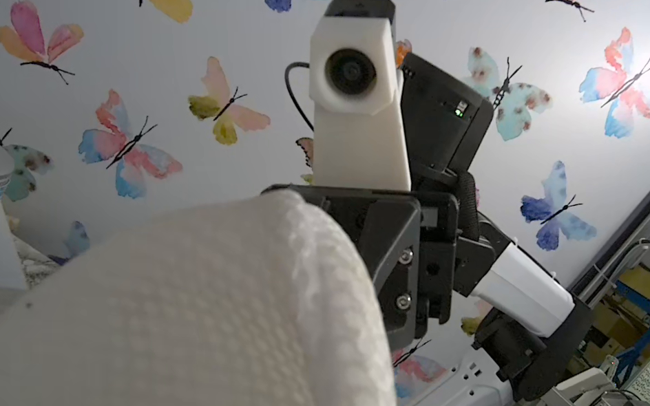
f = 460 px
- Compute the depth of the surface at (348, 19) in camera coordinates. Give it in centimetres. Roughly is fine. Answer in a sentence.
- The surface at (348, 19) sits 17 centimetres from the camera.
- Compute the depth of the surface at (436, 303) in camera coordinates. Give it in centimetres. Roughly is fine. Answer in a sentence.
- The surface at (436, 303) sits 22 centimetres from the camera.
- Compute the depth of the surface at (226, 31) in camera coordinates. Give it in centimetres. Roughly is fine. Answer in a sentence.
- The surface at (226, 31) sits 71 centimetres from the camera.
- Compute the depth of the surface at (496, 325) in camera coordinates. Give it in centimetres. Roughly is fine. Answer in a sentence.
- The surface at (496, 325) sits 51 centimetres from the camera.
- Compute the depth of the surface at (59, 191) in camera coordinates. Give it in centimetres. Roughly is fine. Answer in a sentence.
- The surface at (59, 191) sits 76 centimetres from the camera.
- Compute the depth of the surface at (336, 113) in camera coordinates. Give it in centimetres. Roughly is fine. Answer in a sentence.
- The surface at (336, 113) sits 19 centimetres from the camera.
